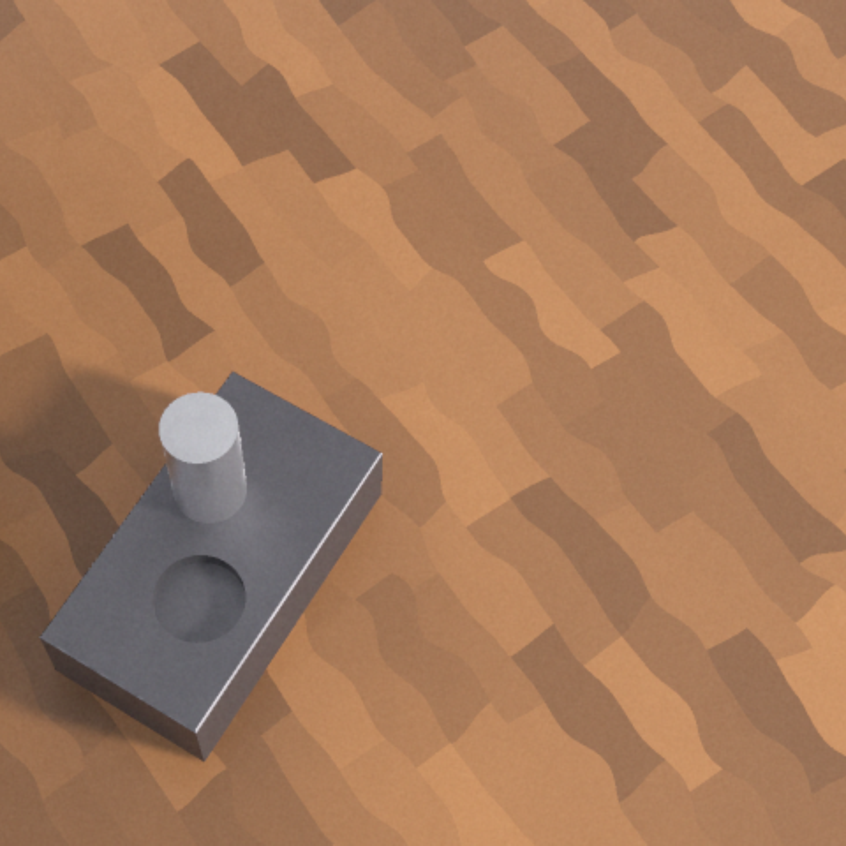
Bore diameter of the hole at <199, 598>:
2.7 centimetres
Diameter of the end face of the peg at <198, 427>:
2.2 centimetres
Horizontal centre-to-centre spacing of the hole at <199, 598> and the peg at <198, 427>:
3.4 centimetres
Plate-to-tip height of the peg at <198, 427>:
4.1 centimetres
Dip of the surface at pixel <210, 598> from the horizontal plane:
0 degrees
